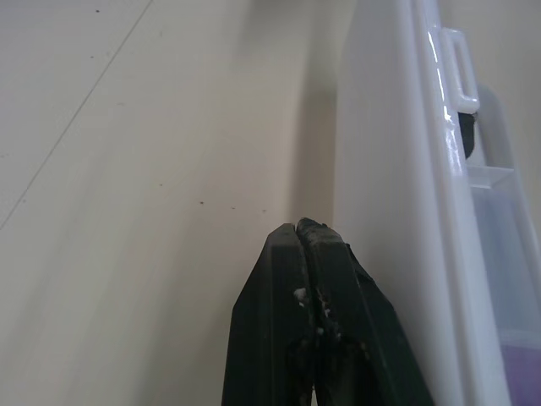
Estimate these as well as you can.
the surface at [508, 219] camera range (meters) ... 0.195
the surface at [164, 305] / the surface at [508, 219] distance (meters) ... 0.203
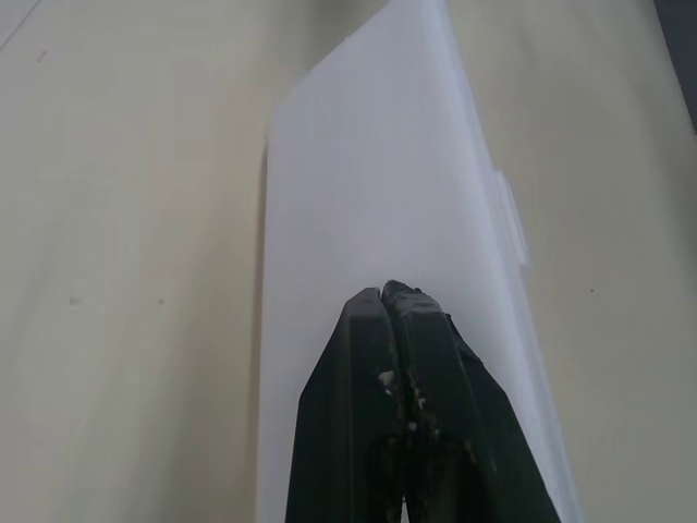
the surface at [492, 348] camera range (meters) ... 0.088
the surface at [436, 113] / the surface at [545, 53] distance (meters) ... 0.236
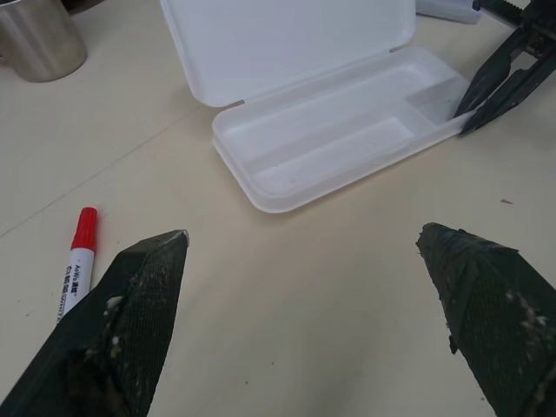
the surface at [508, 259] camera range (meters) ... 0.072
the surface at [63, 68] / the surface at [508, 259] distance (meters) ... 0.450
